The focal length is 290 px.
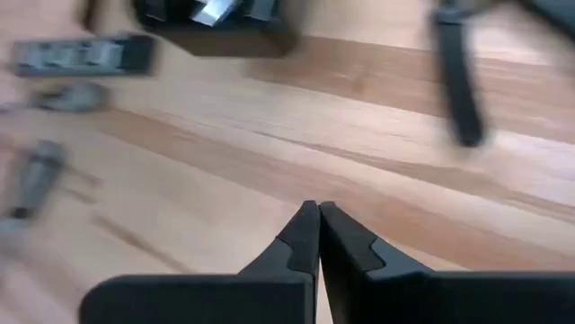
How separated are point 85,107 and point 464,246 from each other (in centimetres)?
37.4

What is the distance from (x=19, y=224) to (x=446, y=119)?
1.433ft

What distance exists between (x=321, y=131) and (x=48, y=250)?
314 millimetres

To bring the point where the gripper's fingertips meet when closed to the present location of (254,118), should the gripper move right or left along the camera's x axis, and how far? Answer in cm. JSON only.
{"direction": "left", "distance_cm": 4.2}

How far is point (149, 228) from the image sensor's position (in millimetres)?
263

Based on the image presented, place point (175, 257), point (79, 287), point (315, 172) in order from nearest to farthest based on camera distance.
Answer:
point (315, 172) → point (175, 257) → point (79, 287)

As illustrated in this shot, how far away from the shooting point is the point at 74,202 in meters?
0.30

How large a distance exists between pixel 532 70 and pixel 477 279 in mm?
201

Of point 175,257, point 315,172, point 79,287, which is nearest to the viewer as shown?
point 315,172

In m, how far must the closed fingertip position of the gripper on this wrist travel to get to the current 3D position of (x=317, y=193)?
0.10

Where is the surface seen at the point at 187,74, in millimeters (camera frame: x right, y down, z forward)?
(-99, -82, 271)

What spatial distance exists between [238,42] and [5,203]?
1.190 ft

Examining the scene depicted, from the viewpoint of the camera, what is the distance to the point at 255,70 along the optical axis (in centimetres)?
24.5

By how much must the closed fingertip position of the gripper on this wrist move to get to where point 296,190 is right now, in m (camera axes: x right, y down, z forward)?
(-0.008, 0.003, 0.110)

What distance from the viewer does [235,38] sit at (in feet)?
0.58

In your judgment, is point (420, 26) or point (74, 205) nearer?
point (420, 26)

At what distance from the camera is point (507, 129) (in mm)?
177

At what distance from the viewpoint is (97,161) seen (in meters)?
0.30

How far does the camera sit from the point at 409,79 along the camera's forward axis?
20.1 cm

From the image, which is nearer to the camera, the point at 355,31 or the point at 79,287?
the point at 355,31

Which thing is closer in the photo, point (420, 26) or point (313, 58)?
point (420, 26)

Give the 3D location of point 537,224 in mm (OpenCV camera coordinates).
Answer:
(141, 36, 166)

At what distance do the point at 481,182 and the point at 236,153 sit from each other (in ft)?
0.57

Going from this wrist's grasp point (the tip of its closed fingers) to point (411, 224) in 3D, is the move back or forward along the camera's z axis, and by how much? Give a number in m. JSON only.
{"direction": "forward", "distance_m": 0.080}

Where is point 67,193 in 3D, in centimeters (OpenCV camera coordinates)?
(-23.9, 3.3, 30.7)

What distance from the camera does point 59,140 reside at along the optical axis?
1.057 feet

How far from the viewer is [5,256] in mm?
327
